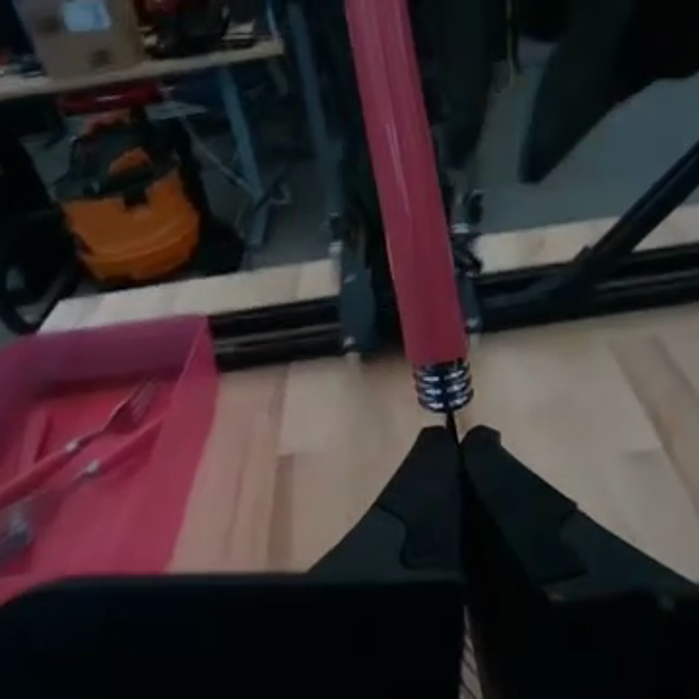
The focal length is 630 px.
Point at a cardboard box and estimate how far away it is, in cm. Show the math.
Location: (82, 30)
Edge pixels: (32, 38), (142, 38)
Apparent size = 142 - 32 = 110 px
Actual size: about 35.9 cm
Distance from the camera = focal length * actual size / apparent size = 630 * 35.9 / 110 = 205.6 cm
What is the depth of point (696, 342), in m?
0.52
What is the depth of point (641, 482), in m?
0.42
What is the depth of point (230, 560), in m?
0.41
